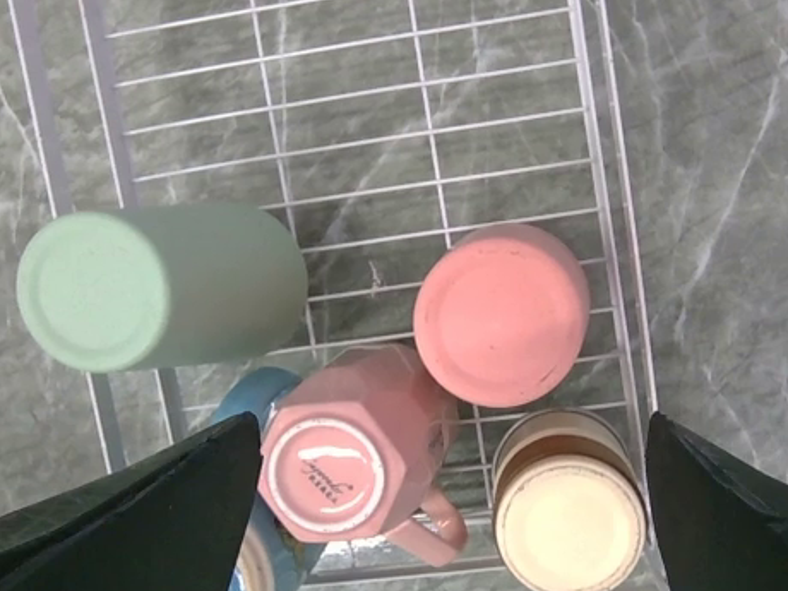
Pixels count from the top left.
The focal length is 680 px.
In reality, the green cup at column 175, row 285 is 6.3 centimetres wide.
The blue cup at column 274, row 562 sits 27.9 centimetres from the camera.
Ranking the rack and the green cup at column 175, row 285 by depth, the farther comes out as the rack.
